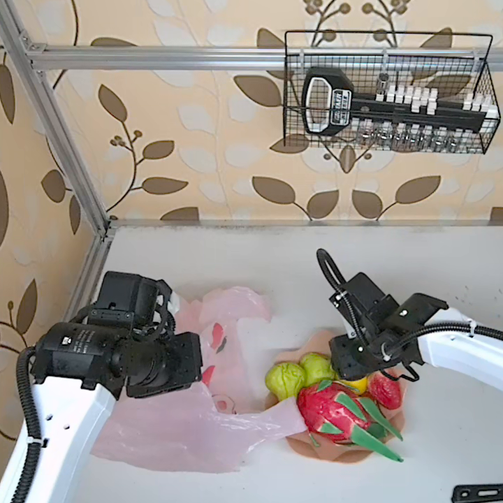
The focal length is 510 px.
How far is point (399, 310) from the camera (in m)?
0.657
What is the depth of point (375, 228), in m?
1.237
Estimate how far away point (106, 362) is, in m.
0.479
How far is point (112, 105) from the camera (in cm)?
102.8
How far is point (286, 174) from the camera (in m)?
1.152
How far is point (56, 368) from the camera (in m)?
0.475
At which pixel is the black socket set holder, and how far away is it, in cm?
(408, 117), 85.4 cm
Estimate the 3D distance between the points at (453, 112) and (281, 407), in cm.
54.0
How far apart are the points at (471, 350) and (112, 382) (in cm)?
37.9
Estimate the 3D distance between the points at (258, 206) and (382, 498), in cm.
70.0
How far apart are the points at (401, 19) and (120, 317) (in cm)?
69.6
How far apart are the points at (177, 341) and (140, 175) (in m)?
0.643
